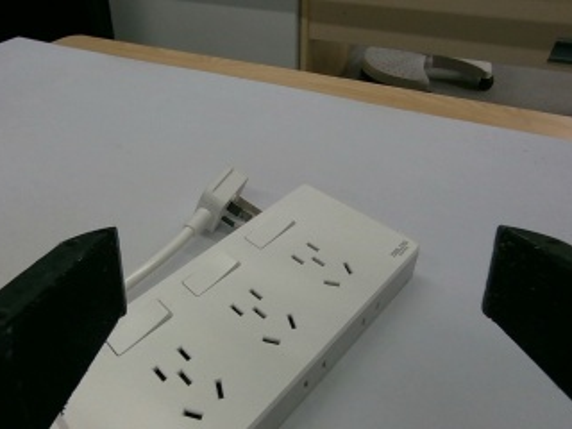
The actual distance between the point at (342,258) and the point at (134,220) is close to 149 mm.
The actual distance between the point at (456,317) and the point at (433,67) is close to 1985 mm.
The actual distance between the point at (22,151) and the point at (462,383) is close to 379 mm.
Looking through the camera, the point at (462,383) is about 182 mm away.
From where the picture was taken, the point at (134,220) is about 268 mm away.
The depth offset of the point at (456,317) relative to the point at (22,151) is -128 mm.
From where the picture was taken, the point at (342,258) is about 208 mm away.
